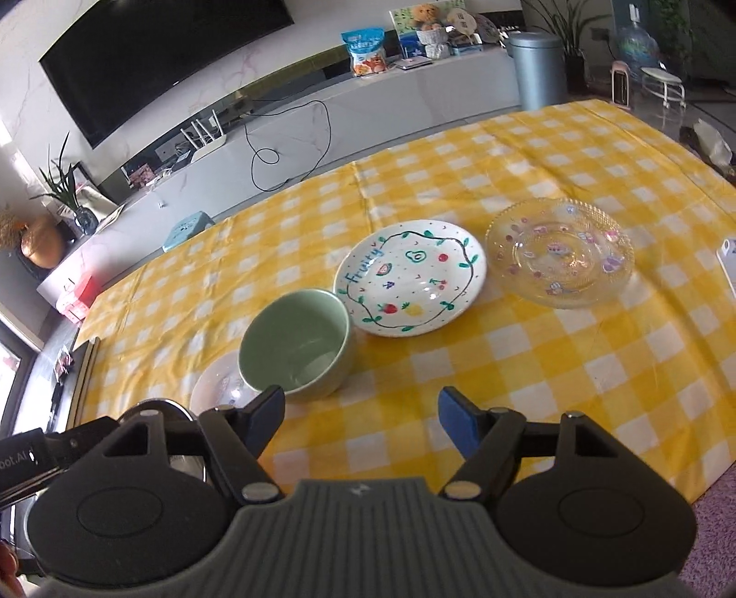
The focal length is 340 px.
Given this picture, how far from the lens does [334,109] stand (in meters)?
1.336

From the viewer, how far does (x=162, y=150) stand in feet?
4.957

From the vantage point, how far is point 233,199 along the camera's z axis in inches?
61.11

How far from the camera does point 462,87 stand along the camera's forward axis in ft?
4.318

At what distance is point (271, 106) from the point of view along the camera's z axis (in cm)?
147.0

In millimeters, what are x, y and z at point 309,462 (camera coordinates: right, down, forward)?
(-42, 120, 250)

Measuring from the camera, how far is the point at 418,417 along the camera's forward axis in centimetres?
24.6

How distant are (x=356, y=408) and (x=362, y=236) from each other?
214 mm

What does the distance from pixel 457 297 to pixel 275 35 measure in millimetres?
1659

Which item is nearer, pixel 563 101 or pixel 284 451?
pixel 284 451

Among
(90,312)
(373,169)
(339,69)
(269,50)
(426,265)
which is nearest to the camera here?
(426,265)

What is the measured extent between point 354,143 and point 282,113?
0.364 metres

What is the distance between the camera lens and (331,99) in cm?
130.2

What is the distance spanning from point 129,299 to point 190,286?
7.36 inches

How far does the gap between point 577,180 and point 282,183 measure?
1431 millimetres

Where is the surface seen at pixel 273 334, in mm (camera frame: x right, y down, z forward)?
(-78, 21, 296)

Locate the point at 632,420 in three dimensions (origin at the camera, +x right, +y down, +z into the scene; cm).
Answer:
(19.3, 7.9, 18.1)

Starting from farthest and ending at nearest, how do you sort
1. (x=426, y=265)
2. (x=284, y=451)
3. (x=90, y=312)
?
(x=90, y=312) > (x=426, y=265) > (x=284, y=451)

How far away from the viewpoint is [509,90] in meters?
1.330

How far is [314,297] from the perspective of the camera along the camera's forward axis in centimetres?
28.9

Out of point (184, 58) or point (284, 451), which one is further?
point (184, 58)

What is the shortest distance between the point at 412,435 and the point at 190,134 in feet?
5.988
